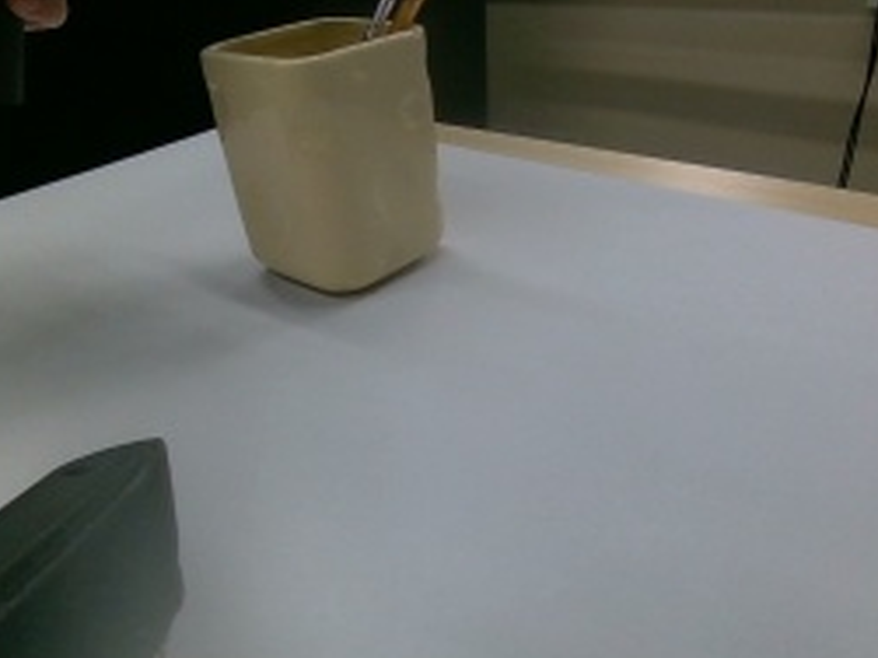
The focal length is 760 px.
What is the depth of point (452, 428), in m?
0.279
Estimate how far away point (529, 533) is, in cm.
23.3
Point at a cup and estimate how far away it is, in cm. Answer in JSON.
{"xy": [320, 92], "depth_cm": 31.1}
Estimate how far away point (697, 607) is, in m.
0.205
